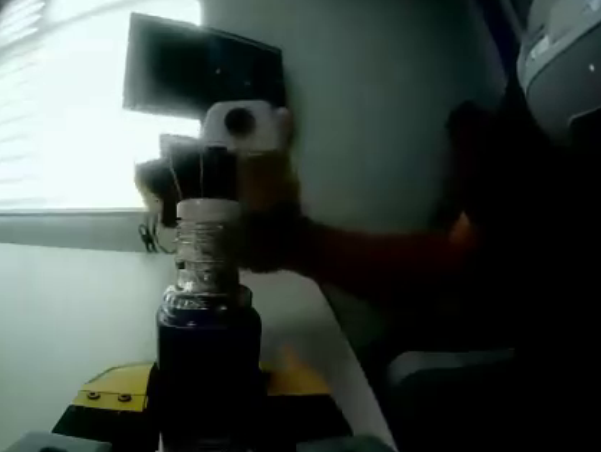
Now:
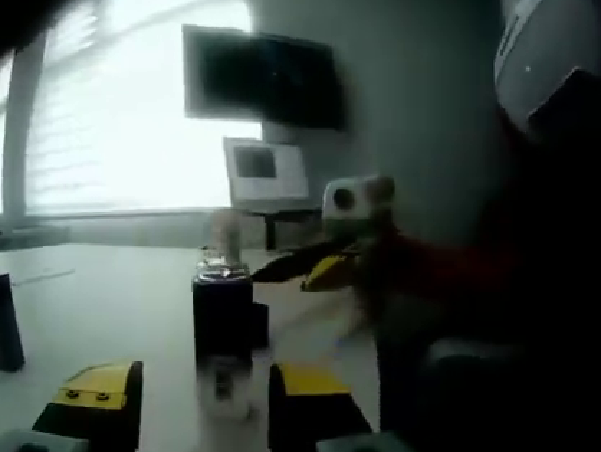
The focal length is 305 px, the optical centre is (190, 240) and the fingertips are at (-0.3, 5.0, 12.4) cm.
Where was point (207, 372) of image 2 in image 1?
out of view
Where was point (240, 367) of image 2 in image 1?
[234, 450]
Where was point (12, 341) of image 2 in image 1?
out of view
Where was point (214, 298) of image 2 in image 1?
[188, 345]
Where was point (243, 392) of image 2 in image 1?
out of view
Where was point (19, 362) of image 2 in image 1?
out of view
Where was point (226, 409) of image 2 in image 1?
out of view
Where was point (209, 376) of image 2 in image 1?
out of view
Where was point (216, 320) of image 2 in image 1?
[194, 383]
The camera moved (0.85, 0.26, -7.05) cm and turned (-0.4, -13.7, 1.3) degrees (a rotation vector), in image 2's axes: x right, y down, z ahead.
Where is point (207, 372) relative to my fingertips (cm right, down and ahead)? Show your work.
Match in image 1: out of view, so can't triangulate
Depth ≈ 15.3 cm
Right of the camera ≈ 0.9 cm
Down from the camera ≈ 7.1 cm
From the fingertips = (right, down, depth) - fingertips = (0.9, 7.1, 15.3) - (-0.3, 5.0, 12.4) = (1.2, 2.1, 2.9) cm
If I closed now, would that point be between the fingertips? no
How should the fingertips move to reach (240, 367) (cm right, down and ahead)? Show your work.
Match in image 1: (234, 450)
Lens distortion: too large to triangulate
Depth ≈ 15.0 cm
Right of the camera ≈ 2.7 cm
Down from the camera ≈ 6.7 cm
From the fingertips = (right, down, depth) - fingertips = (2.7, 6.7, 15.0) - (-0.3, 5.0, 12.4) = (3.0, 1.7, 2.6) cm
If I closed now, would that point be between the fingertips? no
